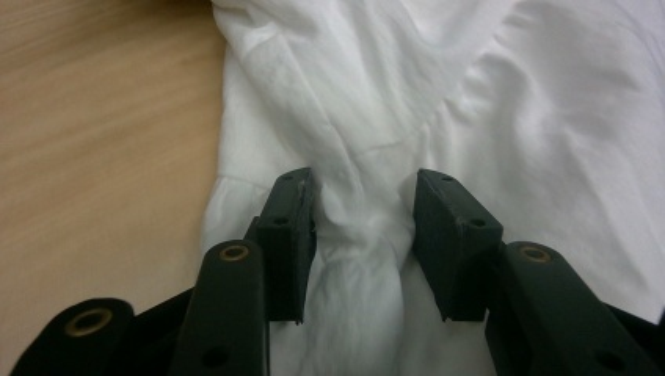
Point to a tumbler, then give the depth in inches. I don't see the tumbler anywhere in the frame.
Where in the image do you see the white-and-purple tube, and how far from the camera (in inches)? I can't tell, because I don't see any white-and-purple tube.
